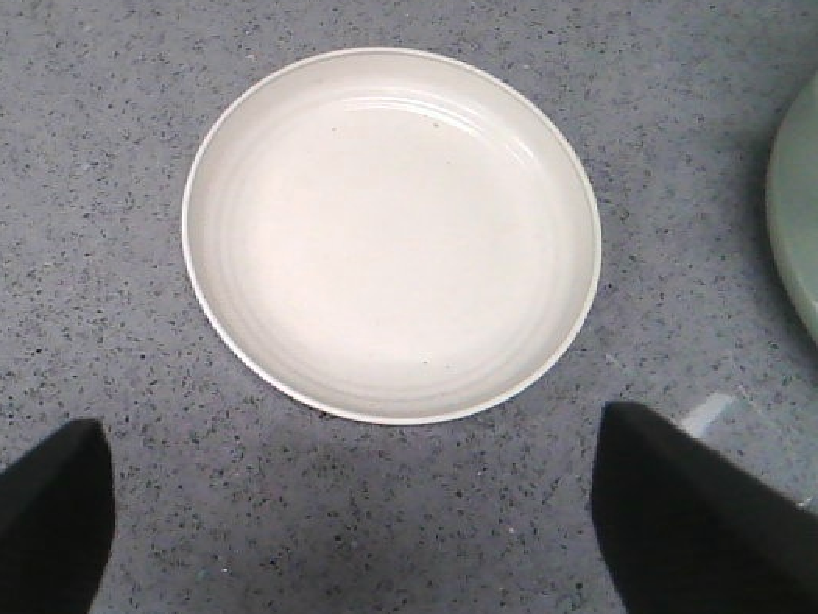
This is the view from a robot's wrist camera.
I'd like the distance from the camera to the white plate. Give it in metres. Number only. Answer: 0.377
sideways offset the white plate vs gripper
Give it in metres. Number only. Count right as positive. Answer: +0.024
